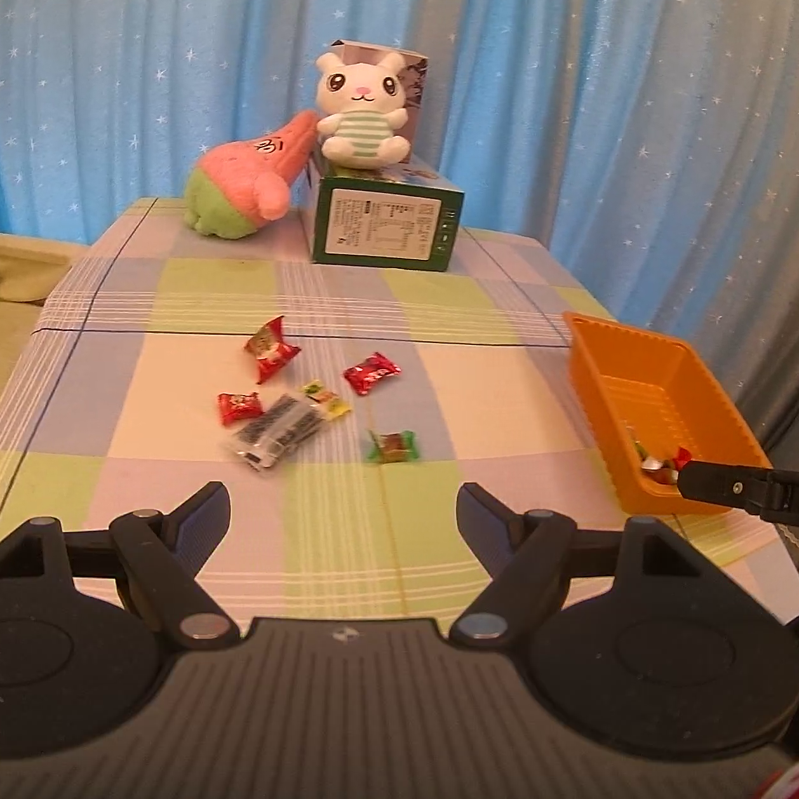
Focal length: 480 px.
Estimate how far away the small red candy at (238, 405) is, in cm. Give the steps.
Actual size ≈ 3.5 cm
Edges: (219, 410), (259, 400)
Apparent size = √((259 − 219)² + (410 − 400)²) = 41 px
Depth = focal length × actual size / apparent size = 480 × 3.5 / 41 = 41.0 cm
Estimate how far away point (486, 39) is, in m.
0.727
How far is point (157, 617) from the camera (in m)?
0.062
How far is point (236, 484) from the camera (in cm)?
34.9
